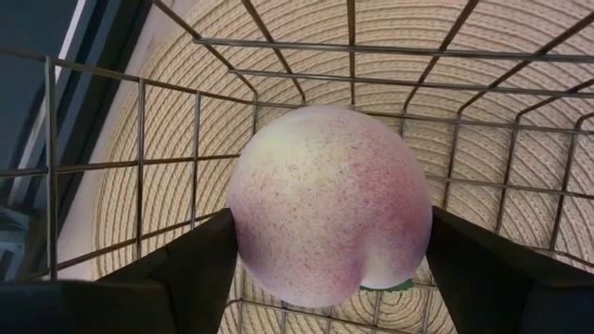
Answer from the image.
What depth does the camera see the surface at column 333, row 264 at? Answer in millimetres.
Approximately 83 millimetres.

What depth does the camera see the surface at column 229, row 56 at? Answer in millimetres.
Approximately 161 millimetres.

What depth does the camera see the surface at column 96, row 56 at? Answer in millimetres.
Approximately 168 millimetres.

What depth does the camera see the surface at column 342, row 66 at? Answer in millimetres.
Approximately 152 millimetres.

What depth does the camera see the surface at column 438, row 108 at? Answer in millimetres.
Approximately 146 millimetres.

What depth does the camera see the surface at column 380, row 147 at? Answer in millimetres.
Approximately 86 millimetres.

